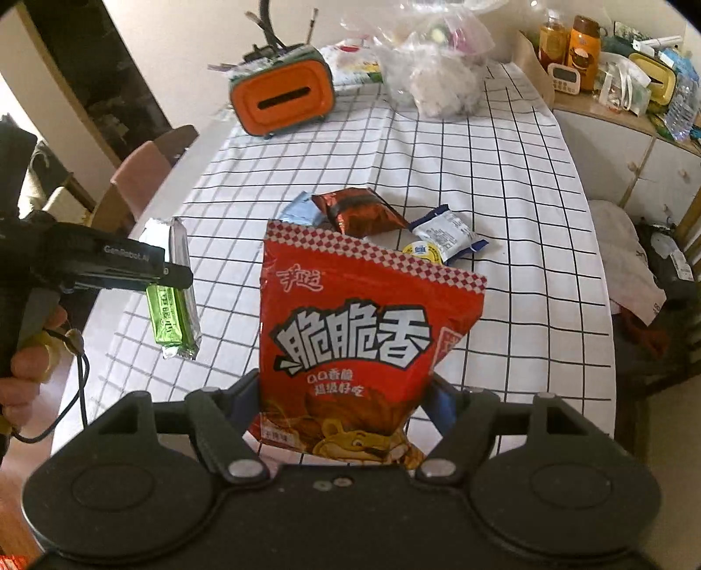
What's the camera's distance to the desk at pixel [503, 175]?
About 16.8 inches
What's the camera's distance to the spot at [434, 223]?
About 15.3 inches
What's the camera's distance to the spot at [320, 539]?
About 1.6 inches
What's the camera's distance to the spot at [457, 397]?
About 3.8 inches
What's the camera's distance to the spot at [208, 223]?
About 19.5 inches
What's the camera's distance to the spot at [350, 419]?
About 4.6 inches
